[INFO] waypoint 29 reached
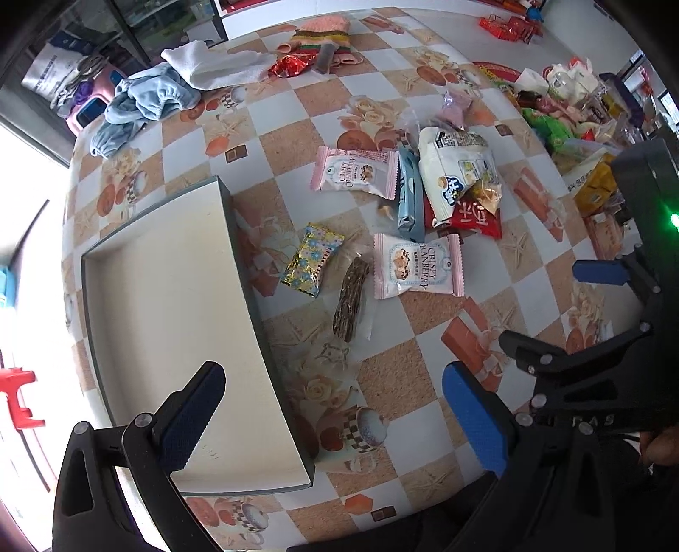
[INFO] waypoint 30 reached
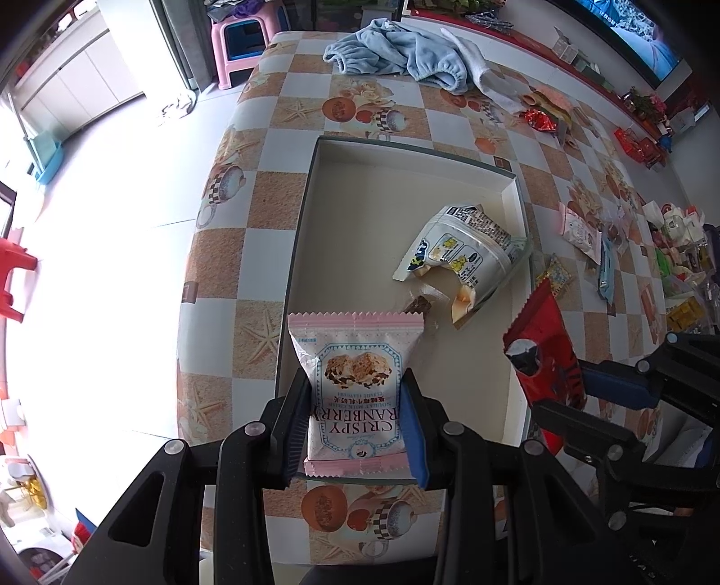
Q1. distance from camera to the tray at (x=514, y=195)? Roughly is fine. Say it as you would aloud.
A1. Twenty-three centimetres

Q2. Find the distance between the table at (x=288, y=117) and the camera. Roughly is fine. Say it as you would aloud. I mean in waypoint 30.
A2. Twenty-six centimetres

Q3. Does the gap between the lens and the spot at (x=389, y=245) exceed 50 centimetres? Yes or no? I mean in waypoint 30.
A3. No

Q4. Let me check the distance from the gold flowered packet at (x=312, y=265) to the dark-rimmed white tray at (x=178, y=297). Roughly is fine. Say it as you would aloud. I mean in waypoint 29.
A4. Fourteen centimetres

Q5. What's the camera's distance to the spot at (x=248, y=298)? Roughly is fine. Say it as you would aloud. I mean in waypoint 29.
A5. Twenty centimetres

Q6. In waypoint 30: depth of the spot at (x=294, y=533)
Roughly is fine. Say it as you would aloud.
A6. Nineteen centimetres

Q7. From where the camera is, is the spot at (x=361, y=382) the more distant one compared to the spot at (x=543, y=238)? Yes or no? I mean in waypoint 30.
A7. No

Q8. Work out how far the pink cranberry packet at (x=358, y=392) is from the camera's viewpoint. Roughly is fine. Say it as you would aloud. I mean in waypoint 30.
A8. Eleven centimetres

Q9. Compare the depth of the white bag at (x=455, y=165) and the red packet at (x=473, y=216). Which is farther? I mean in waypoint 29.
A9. The red packet

